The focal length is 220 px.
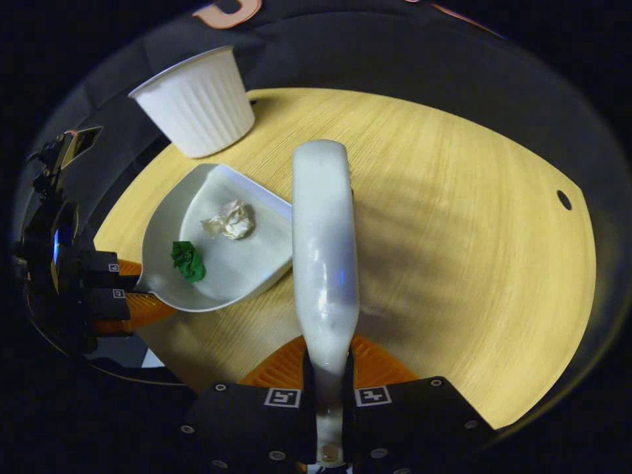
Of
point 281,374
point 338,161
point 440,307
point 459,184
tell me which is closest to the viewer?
point 281,374

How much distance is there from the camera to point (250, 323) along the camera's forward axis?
213 millimetres

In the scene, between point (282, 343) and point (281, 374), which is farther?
point (282, 343)

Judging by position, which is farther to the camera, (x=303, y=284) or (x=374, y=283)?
(x=374, y=283)

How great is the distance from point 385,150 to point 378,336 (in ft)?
1.019

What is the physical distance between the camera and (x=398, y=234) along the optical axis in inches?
9.45

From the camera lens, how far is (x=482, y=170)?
26.9cm

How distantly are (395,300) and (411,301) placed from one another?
0.68 inches

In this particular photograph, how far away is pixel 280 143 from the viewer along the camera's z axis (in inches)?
13.92

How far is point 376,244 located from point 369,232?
0.062ft

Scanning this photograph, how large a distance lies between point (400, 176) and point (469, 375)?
1.056ft

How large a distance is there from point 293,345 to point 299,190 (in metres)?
0.112

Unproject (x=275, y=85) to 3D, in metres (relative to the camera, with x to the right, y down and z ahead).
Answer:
(-0.127, -0.525, 0.477)

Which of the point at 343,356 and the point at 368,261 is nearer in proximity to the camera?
the point at 343,356

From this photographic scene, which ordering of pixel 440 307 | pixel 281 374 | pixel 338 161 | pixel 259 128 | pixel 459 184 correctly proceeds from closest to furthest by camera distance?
pixel 281 374 < pixel 338 161 < pixel 440 307 < pixel 459 184 < pixel 259 128

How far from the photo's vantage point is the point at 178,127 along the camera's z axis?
0.859 ft

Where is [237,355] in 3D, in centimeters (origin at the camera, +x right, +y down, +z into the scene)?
(-9.2, 15.5, 19.5)

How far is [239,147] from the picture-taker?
0.367 meters

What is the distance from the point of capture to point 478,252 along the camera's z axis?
20.9cm

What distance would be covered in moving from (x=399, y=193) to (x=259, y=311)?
248 millimetres

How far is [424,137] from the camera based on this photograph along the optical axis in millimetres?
314

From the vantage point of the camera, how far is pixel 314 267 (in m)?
0.110

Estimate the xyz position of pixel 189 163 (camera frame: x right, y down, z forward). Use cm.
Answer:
(-27.8, -18.4, 37.5)
